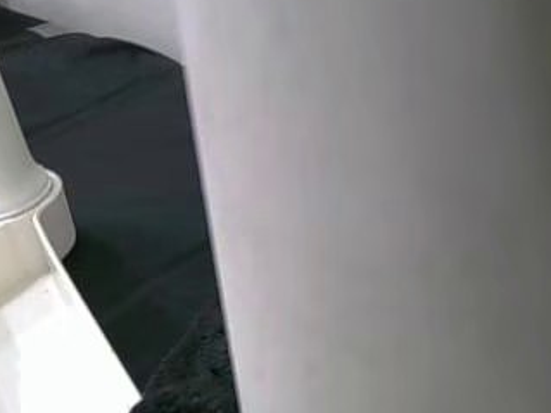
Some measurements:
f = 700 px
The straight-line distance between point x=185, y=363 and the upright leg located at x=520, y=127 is 5 cm.
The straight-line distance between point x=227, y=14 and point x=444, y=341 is 3 cm.
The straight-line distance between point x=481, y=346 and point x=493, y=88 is 2 cm.
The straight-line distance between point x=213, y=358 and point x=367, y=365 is 3 cm.
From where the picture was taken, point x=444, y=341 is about 5 cm away.
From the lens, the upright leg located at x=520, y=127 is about 4 cm away.
